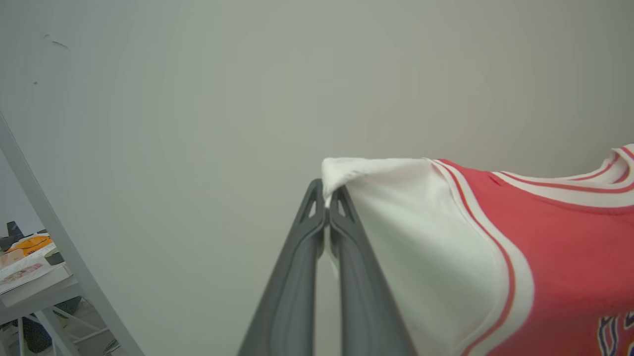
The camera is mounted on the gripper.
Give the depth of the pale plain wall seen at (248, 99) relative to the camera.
~303 millimeters
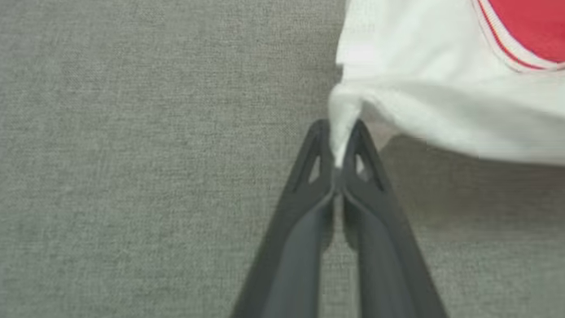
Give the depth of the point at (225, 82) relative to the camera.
~181 millimeters
